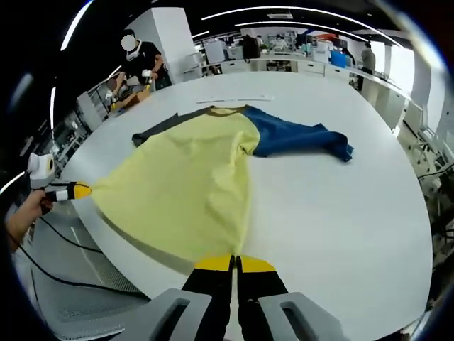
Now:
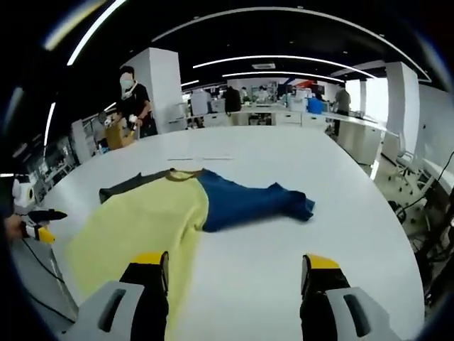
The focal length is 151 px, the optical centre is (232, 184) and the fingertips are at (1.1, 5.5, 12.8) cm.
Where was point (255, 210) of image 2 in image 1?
[305, 144]
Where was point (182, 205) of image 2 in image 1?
[231, 135]
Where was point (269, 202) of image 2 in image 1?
[316, 139]
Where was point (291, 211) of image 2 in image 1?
[334, 150]
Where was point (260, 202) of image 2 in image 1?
[307, 138]
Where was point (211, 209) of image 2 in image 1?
[261, 137]
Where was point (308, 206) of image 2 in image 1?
[348, 149]
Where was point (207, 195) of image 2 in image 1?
[256, 126]
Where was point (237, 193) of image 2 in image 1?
[286, 127]
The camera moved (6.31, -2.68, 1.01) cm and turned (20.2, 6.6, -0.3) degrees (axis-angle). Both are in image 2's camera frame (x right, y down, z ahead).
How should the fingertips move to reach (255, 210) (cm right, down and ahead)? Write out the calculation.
In image 1: (305, 144)
Lens distortion: too large to triangulate
Estimated depth ~ 25.7 cm
Right of the camera = (x - centre x) * depth / focal length = (255 - 232) * 25.7 / 151 = 3.9 cm
Down from the camera = (y - centre y) * depth / focal length = (210 - 184) * 25.7 / 151 = 4.4 cm
Offset = (right, down, depth) - fingertips = (3.9, 4.4, 25.7) - (1.1, 5.5, 12.8) = (2.8, -1.1, 12.9) cm
Between the fingers? no
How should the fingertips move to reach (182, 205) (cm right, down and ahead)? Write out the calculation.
In image 1: (231, 135)
Lens distortion: small
Corrected for the turn = (231, 135) rotated by (-20.2, -6.6, 0.3) degrees = (214, 190)
Disparity in x = 214 - 182 = 32 px
Pixels from centre = 214 - 232 = -18 px
Depth = (focal length * move right - pixels from centre * move ahead) / disparity = (151 * 6.31 - (-18) * 1.01) / 32 = (952.81 - (-18.18)) / 32 = 970.99 / 32 = 30.3 cm
Right of the camera ~ -10.6 cm
Down from the camera ~ 4.4 cm
Offset = (right, down, depth) - fingertips = (-10.6, 4.4, 30.3) - (1.1, 5.5, 12.8) = (-11.7, -1.1, 17.5) cm
Between the fingers? no
